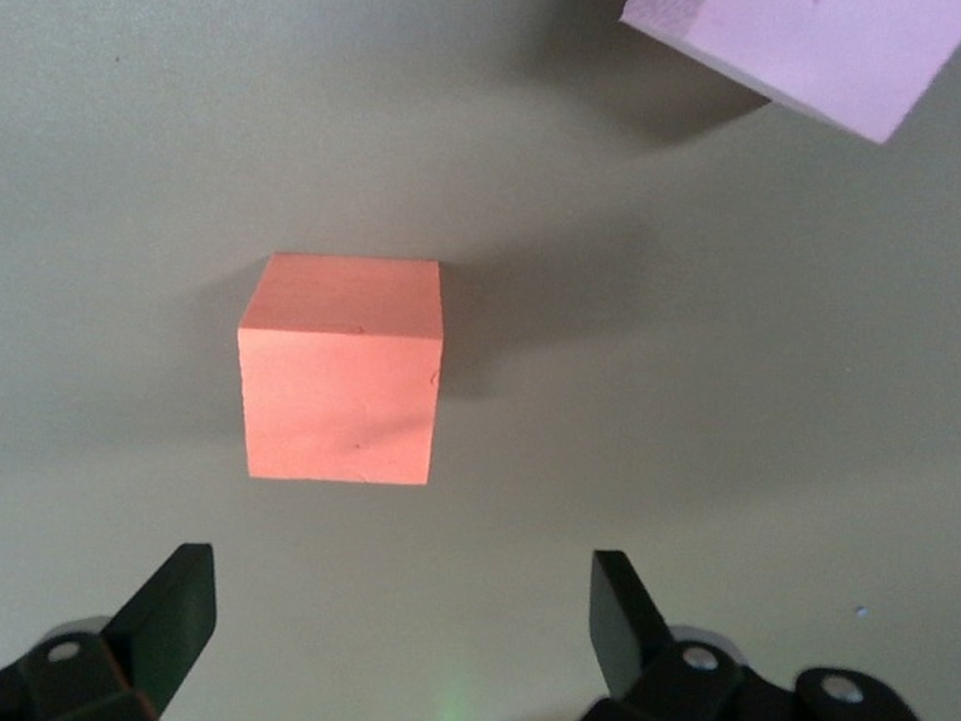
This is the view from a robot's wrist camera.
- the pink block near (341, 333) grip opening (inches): 2.4
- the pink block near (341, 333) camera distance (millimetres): 194
